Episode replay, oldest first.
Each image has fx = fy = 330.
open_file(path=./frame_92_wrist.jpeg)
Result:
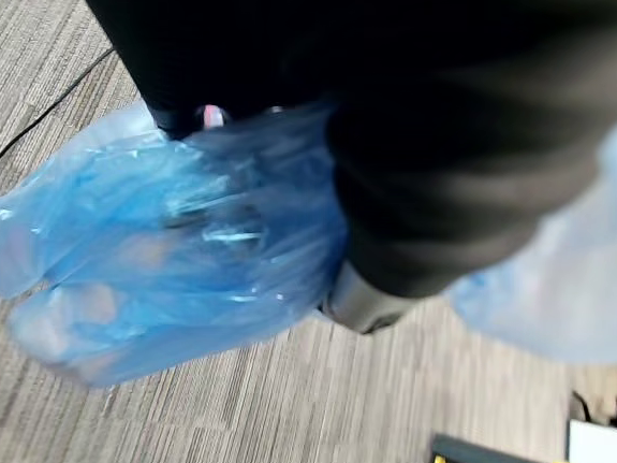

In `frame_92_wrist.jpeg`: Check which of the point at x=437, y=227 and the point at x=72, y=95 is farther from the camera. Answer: the point at x=72, y=95
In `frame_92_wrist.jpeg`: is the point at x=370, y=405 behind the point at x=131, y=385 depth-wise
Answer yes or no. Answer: yes
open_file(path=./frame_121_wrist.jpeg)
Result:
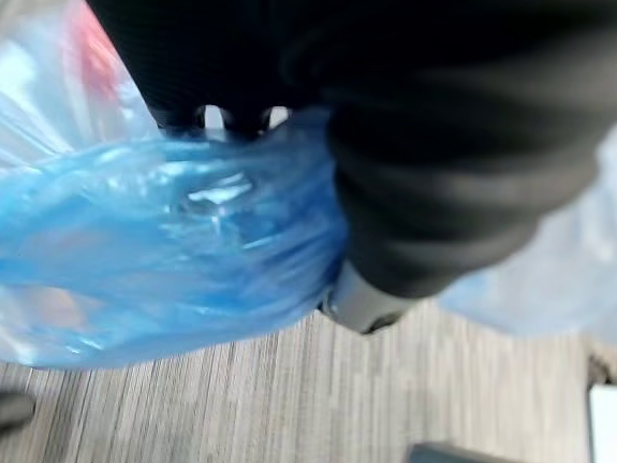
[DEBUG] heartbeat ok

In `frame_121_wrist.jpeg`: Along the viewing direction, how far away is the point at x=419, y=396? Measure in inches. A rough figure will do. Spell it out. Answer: forty-two inches
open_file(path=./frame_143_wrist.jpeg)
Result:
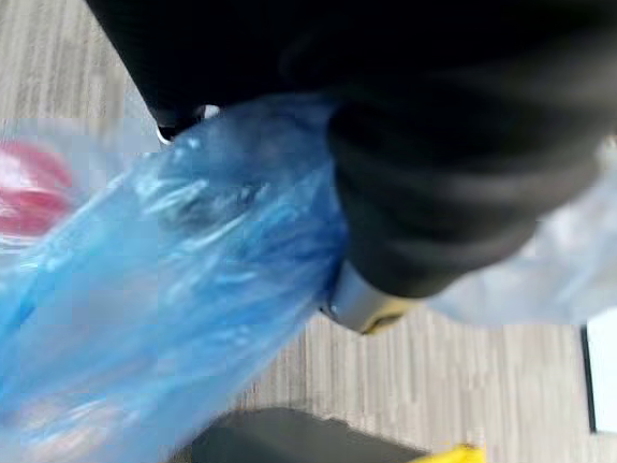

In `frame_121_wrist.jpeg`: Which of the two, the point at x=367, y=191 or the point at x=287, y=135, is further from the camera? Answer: the point at x=287, y=135
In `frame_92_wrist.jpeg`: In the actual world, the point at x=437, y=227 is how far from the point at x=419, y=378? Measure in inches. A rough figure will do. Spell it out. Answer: fifty-three inches
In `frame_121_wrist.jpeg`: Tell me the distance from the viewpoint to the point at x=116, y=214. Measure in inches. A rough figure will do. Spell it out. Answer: four inches
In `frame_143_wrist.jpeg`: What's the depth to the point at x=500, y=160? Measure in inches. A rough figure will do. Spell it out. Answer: two inches
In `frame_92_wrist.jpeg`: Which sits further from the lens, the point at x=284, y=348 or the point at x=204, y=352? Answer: the point at x=284, y=348
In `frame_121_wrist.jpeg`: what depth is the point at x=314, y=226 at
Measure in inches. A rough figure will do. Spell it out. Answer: four inches
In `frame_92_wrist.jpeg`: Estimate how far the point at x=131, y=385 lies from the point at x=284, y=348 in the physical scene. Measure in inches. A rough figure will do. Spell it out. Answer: fourteen inches
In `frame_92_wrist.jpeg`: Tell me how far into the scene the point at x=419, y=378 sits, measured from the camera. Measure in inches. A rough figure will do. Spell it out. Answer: forty-nine inches
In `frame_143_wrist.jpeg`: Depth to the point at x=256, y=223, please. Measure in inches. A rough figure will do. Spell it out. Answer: four inches
